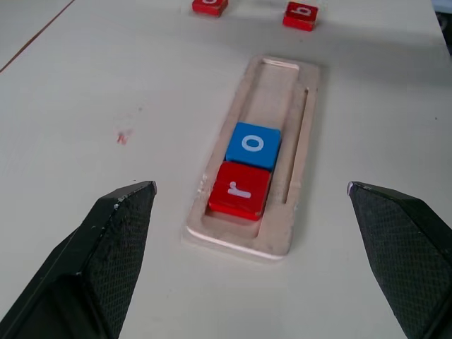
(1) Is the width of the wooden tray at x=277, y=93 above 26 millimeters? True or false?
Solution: True
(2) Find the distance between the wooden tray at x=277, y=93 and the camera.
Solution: 212 millimeters, roughly.
